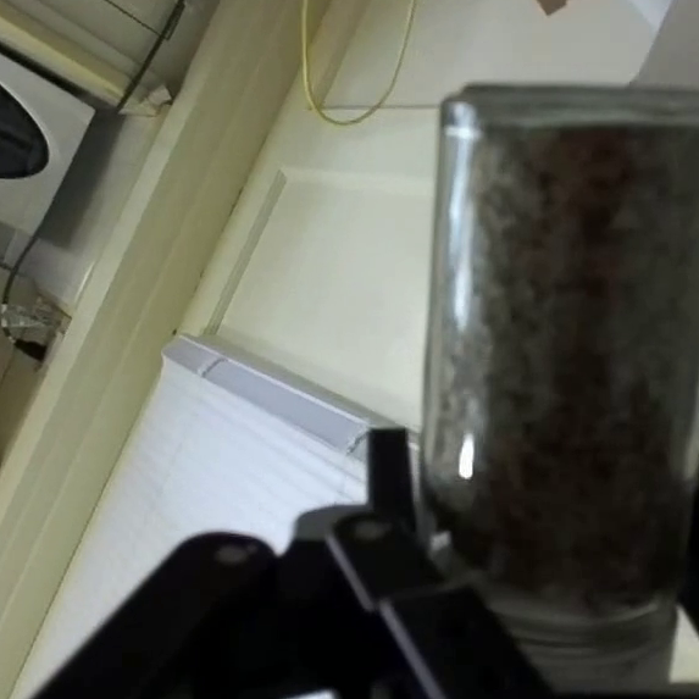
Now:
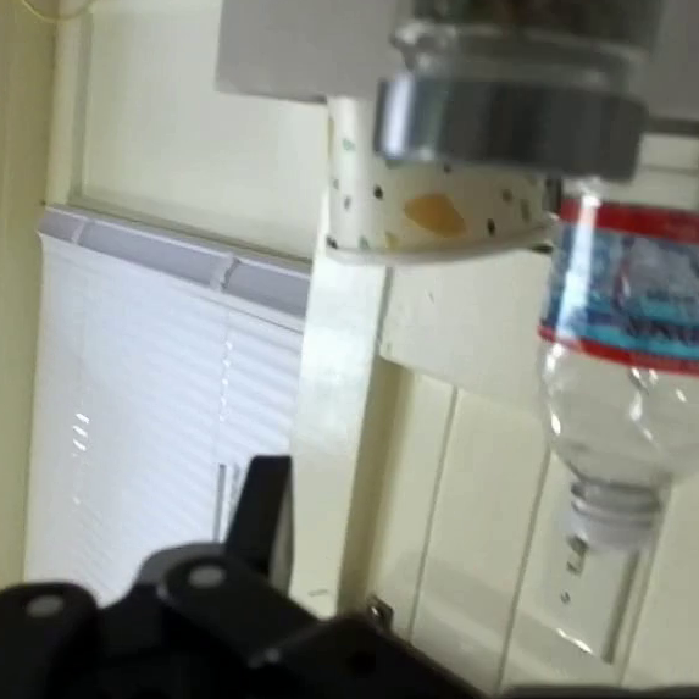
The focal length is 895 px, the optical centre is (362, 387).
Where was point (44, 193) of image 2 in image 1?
[180, 323]
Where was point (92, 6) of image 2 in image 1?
[288, 171]
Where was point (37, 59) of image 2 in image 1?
[220, 203]
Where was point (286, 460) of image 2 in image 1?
moved
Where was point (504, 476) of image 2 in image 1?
out of view
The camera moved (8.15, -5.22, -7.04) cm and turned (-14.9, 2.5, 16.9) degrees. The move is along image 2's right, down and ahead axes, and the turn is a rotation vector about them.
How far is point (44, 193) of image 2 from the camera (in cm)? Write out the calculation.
Same point in image 1: (180, 323)
Lens distortion: small
Corrected for the turn = (180, 323) rotated by (14.9, -2.5, -16.9) degrees = (83, 147)
Parallax in y = 147 - 193 = -46 px
Pixels from centre = 147 - 387 = -240 px
Depth = (focal length * move down - pixels from centre * move ahead) / parallax = (895 * (-5.22) - (-240) * (-7.04)) / (-46) = (-4671.9 - 1689.6) / (-46) = -6361.5 / (-46) = 138.3 cm
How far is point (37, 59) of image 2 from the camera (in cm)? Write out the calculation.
Same point in image 1: (220, 203)
Lens distortion: small
Corrected for the turn = (220, 203) rotated by (14.9, -2.5, -16.9) degrees = (77, 4)
Parallax in y = 4 - 59 = -55 px
Pixels from centre = 4 - 387 = -383 px
Depth = (focal length * move down - pixels from centre * move ahead) / parallax = (895 * (-5.22) - (-383) * (-7.04)) / (-55) = (-4671.9 - 2696.32) / (-55) = -7368.22 / (-55) = 134.0 cm
